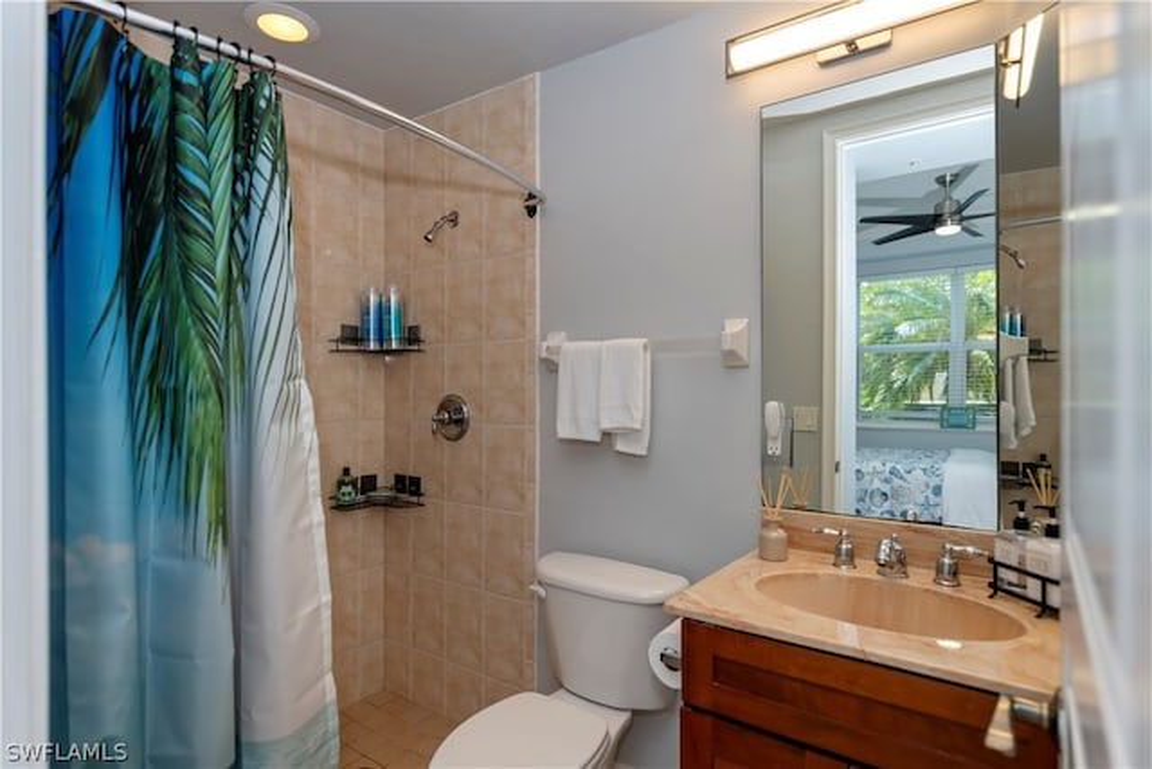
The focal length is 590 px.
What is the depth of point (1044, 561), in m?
1.125
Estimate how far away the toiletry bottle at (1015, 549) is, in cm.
120.3
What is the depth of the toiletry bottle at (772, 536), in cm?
145.1
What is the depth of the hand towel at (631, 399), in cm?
172.0
